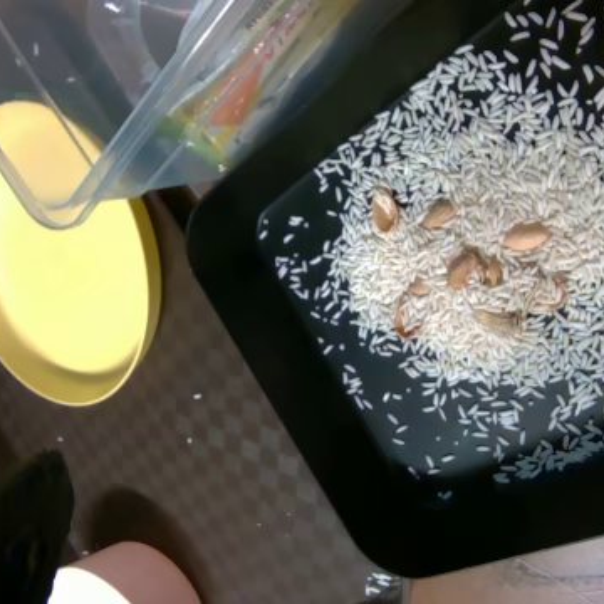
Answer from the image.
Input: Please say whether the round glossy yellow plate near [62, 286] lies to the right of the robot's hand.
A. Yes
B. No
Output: B
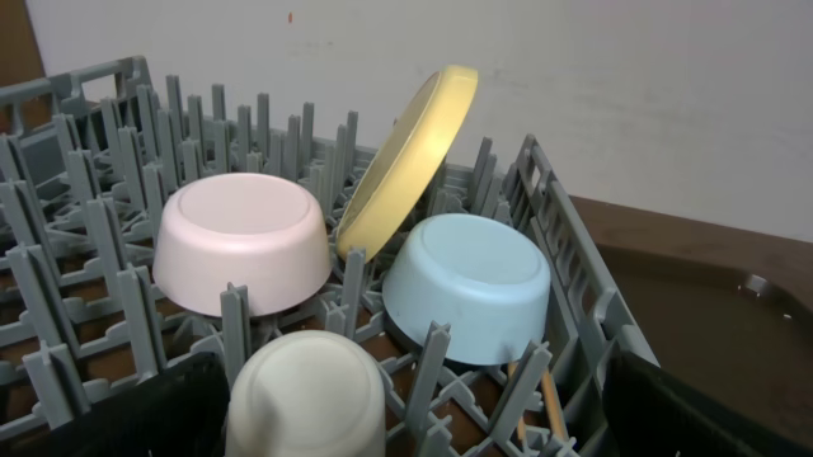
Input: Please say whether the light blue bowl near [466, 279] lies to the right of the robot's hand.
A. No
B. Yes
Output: B
